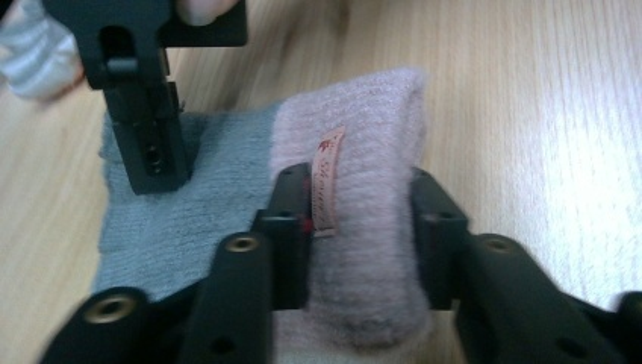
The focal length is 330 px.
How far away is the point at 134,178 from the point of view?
0.13 meters

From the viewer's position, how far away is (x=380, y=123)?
0.318ft

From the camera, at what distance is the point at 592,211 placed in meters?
0.10

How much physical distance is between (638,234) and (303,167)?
97 millimetres

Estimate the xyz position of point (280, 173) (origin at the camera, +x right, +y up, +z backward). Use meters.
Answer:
(-0.012, 0.003, -0.101)

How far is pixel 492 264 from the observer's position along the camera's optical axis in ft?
0.21

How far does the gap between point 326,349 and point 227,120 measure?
0.370 ft

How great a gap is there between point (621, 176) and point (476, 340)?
0.08m

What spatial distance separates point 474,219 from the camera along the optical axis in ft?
0.36

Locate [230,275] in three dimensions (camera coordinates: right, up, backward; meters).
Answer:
(-0.017, -0.018, -0.062)

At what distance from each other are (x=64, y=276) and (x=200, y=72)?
0.14 metres

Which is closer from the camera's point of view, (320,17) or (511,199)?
(511,199)

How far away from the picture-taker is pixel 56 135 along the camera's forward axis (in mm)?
244

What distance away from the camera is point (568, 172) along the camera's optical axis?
103 mm

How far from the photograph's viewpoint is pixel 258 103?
0.559 feet

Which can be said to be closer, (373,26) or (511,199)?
(511,199)

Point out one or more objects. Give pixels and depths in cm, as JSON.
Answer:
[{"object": "small sewn label", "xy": [326, 178], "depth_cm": 9.5}, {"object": "pink cuff", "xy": [370, 152], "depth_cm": 9.3}]
